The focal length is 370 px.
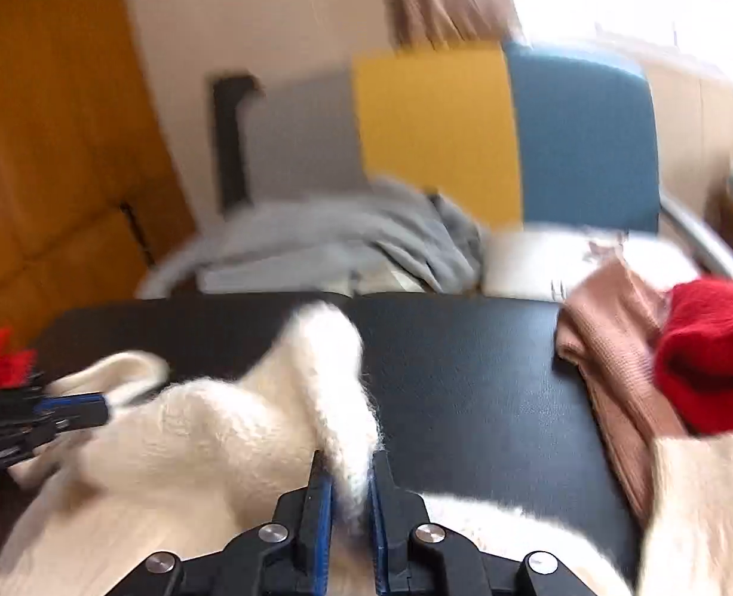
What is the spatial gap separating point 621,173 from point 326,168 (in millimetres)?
739

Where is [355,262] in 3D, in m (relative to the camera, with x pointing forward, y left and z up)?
(0.703, 0.020, 0.068)

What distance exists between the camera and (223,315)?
463mm

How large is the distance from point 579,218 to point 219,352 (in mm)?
799

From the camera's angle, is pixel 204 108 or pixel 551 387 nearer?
pixel 551 387

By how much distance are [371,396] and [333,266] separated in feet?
1.419

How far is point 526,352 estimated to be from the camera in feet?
1.005

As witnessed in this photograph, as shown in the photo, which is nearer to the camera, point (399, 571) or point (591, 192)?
point (399, 571)

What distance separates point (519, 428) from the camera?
9.54 inches

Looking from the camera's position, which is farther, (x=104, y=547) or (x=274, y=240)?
(x=274, y=240)

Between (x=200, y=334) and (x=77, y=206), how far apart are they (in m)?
0.989

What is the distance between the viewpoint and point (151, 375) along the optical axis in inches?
13.61

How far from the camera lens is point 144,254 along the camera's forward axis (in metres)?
1.219

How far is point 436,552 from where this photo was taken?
0.203ft

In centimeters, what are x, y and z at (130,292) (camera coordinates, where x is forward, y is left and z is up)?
(114.7, 85.2, 5.4)

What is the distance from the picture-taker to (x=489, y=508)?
0.191 meters

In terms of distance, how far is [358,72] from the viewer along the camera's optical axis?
81.8 centimetres

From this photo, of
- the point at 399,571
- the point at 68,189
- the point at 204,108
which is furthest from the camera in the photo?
the point at 204,108

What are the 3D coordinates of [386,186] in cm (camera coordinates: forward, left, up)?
(80.6, -4.6, 25.2)

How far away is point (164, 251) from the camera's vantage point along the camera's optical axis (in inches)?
50.91

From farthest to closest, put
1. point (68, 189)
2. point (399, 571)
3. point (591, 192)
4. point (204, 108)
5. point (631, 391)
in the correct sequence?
point (204, 108)
point (68, 189)
point (591, 192)
point (631, 391)
point (399, 571)

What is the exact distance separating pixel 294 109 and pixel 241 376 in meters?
0.831

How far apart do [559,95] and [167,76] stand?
1.374 metres
